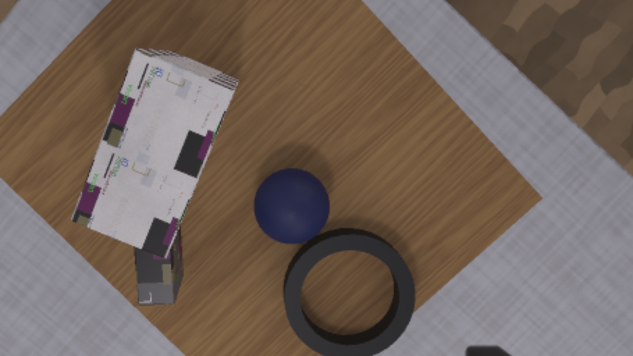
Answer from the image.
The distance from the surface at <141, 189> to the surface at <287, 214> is 0.171 m.
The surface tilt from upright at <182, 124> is 90°.
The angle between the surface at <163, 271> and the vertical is 89°.
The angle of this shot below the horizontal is 80°.
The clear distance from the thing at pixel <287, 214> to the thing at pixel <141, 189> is 0.043 m.
